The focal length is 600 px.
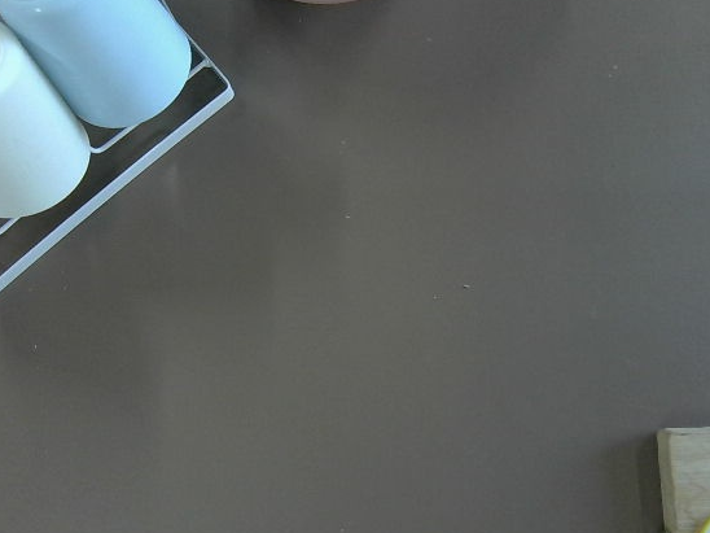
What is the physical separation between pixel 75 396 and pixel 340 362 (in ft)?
0.568

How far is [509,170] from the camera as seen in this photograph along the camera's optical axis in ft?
1.333

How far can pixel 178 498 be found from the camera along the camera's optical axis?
0.379 metres

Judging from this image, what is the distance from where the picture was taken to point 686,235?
1.315 ft

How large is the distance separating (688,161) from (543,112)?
0.332 ft

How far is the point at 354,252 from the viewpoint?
40.0cm

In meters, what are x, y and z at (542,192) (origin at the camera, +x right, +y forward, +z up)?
(0.125, 0.405, 0.049)

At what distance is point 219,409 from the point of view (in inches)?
15.22

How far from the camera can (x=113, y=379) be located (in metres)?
0.389

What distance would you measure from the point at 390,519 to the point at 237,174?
24.4 cm

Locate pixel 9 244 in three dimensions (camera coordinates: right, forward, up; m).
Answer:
(-0.232, 0.398, 0.015)

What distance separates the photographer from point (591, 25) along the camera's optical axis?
0.420 metres

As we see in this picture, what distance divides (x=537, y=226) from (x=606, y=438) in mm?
142

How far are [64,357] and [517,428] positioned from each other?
29.7 cm

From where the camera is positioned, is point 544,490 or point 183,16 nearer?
point 544,490

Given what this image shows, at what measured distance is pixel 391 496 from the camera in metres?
0.380

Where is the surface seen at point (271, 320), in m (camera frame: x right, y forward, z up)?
(-0.055, 0.394, -0.036)

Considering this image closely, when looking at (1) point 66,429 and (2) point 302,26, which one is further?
(2) point 302,26

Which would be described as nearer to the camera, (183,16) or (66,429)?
(66,429)

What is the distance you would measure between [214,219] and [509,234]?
197 mm

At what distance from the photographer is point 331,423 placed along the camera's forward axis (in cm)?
38.5
